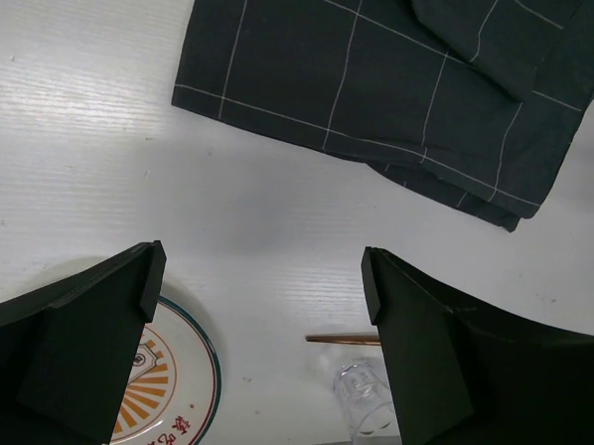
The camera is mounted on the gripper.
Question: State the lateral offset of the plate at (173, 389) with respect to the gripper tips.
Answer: left: 9cm

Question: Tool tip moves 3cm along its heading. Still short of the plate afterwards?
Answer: no

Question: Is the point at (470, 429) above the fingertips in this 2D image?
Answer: no

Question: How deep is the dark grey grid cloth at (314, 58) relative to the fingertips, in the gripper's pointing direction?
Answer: 20cm

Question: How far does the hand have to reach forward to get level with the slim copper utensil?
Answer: 6cm

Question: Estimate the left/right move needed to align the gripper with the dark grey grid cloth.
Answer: right: 3cm

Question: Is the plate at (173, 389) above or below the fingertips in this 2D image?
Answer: below

